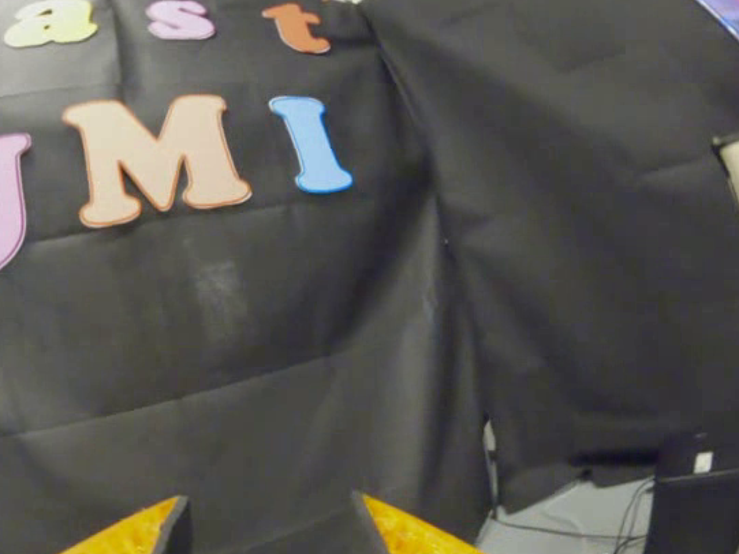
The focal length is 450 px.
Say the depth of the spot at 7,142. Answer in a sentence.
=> The spot at 7,142 has a depth from the camera of 624 mm.
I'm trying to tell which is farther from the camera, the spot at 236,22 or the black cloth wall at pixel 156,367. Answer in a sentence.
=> As for the spot at 236,22 and the black cloth wall at pixel 156,367, the farther away is the spot at 236,22.
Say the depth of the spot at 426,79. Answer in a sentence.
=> The distance from the camera to the spot at 426,79 is 1197 mm.
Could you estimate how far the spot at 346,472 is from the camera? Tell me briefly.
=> The spot at 346,472 sits 837 mm from the camera.
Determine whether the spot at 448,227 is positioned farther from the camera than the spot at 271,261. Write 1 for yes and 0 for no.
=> 1
